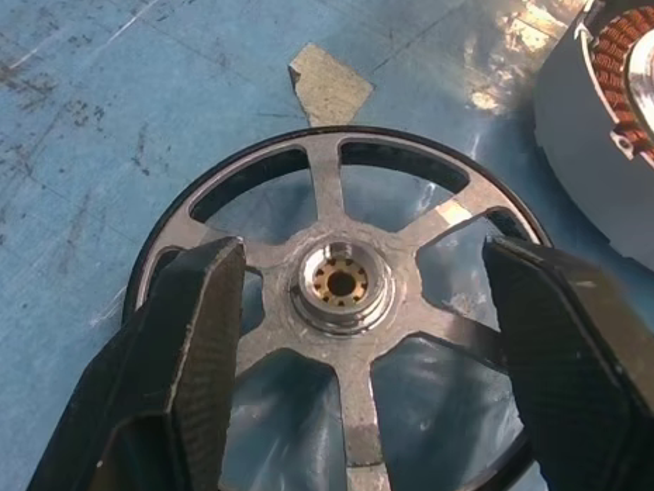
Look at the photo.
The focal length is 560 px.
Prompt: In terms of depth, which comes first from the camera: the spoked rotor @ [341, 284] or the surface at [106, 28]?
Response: spoked rotor @ [341, 284]

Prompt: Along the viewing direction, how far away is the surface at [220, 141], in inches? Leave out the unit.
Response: 5.5

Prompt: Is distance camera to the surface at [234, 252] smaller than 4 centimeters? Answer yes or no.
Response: no

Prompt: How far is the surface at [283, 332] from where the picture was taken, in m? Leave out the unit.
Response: 0.097

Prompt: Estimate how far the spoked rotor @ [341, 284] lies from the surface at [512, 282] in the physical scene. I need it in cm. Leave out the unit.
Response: 3.0

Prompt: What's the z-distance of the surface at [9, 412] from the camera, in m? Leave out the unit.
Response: 0.107

